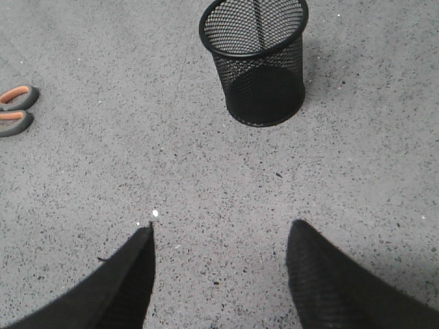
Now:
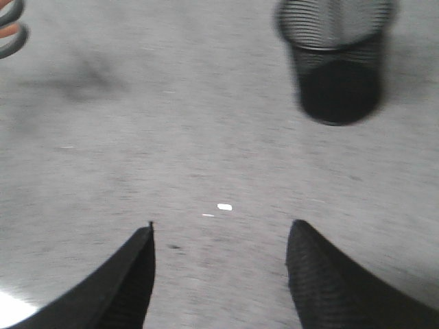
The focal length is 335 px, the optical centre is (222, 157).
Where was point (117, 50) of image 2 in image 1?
[49, 62]
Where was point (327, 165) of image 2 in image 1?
[253, 164]
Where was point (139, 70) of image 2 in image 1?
[72, 81]
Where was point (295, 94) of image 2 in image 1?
[223, 99]
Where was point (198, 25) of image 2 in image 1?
[132, 35]
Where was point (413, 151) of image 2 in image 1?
[329, 146]
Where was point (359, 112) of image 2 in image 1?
[280, 113]
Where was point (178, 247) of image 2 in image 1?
hidden
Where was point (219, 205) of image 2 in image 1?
[148, 212]
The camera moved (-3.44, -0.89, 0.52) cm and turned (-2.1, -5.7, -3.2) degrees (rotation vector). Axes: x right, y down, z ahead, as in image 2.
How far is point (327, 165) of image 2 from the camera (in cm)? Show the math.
Match in image 1: (253, 164)
Lens distortion: small
Without the rotation = (253, 164) rotated by (2.1, 5.7, 3.2) degrees = (287, 154)
Parallax in x = 287 - 327 = -40 px
Pixels from centre = 287 - 222 = 65 px
Depth = (focal length * move right - pixels from centre * move ahead) / parallax = (335 * (-3.44) - 65 * 0.52) / (-40) = (-1152.4 - 33.8) / (-40) = -1186.2 / (-40) = 29.7 cm
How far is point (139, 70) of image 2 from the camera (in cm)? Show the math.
Match in image 1: (72, 81)
Lens distortion: small
Without the rotation = (72, 81) rotated by (2.1, 5.7, 3.2) degrees = (114, 64)
Parallax in x = 114 - 139 = -25 px
Pixels from centre = 114 - 222 = -108 px
Depth = (focal length * move right - pixels from centre * move ahead) / parallax = (335 * (-3.44) - (-108) * 0.52) / (-25) = (-1152.4 - (-56.16)) / (-25) = -1096.24 / (-25) = 43.8 cm
